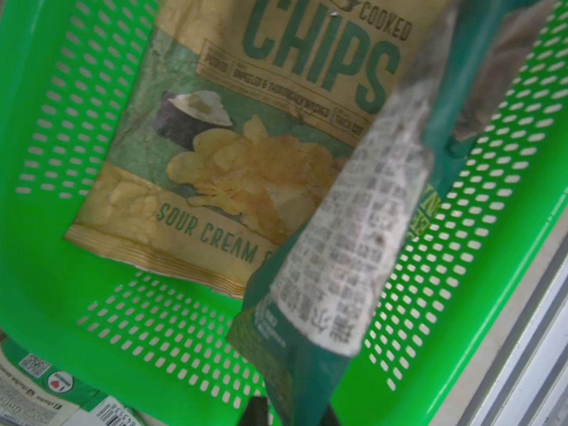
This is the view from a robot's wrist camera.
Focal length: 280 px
Which of the basket at (132, 329) or the cream potato chips bag at (276, 60) is nearest the gripper's fingertips?
The basket
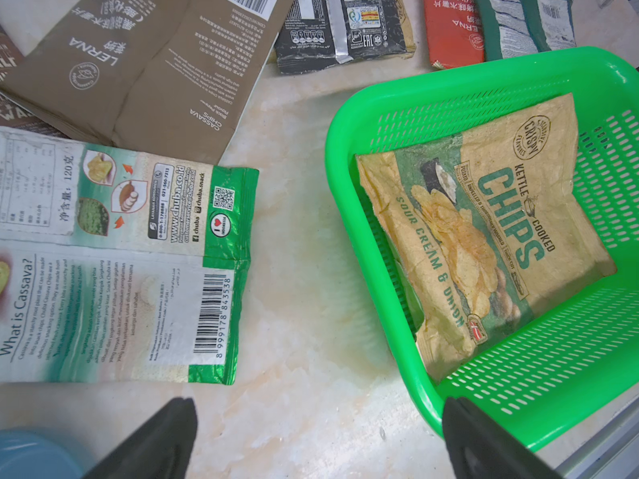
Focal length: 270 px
Which of the green basket at (544, 379) or the cream potato chips bag at (485, 223) is nearest the gripper's fingertips?
The green basket
